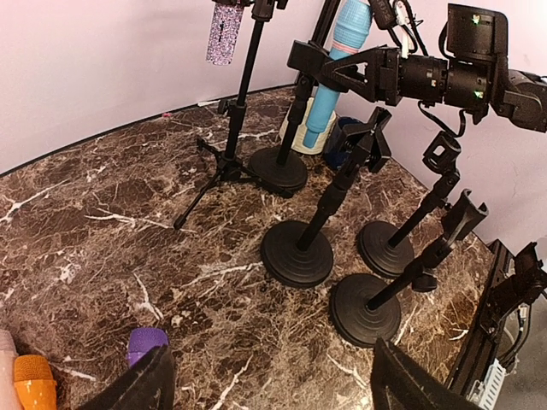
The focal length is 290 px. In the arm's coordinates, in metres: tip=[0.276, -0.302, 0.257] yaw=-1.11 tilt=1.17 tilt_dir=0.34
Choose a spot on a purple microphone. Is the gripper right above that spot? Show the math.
Purple microphone: at (145, 339)
Going straight down, the gripper lands at: (212, 401)
Gap right in the image ≈ -0.076 m
Gap up in the image ≈ 0.052 m
Image right, in the arm's axes = (cos(yaw), sin(yaw)) = (cos(-1.11), sin(-1.11)) = (0.445, -0.896)
Image up, in the arm's axes = (-sin(yaw), cos(yaw)) = (0.896, 0.445)
Move = gap right · image right + gap up · image up = -0.076 · (0.445, -0.896) + 0.052 · (0.896, 0.445) = (0.013, 0.091) m
Goal = tip + move = (0.276, -0.302) + (0.013, 0.091) = (0.289, -0.211) m
Length of the move = √(0.013² + 0.091²) = 0.092 m
Lined up (within 0.02 m)? 0.092 ≥ 0.02, so no
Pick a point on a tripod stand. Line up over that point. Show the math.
Tripod stand: at (231, 168)
Going straight down, the gripper lands at: (212, 401)
Gap right in the image ≈ -0.008 m, ignoring height (the point only appears right of the landing spot because of the viewpoint)
Gap up in the image ≈ 0.306 m
Image right, in the arm's axes = (cos(yaw), sin(yaw)) = (cos(-1.11), sin(-1.11)) = (0.445, -0.896)
Image up, in the arm's axes = (-sin(yaw), cos(yaw)) = (0.896, 0.445)
Move = gap right · image right + gap up · image up = -0.008 · (0.445, -0.896) + 0.306 · (0.896, 0.445) = (0.271, 0.143) m
Goal = tip + move = (0.276, -0.302) + (0.271, 0.143) = (0.547, -0.159) m
Length of the move = √(0.271² + 0.143²) = 0.306 m
Lined up before the move (within 0.02 m)? 0.306 ≥ 0.02, so no
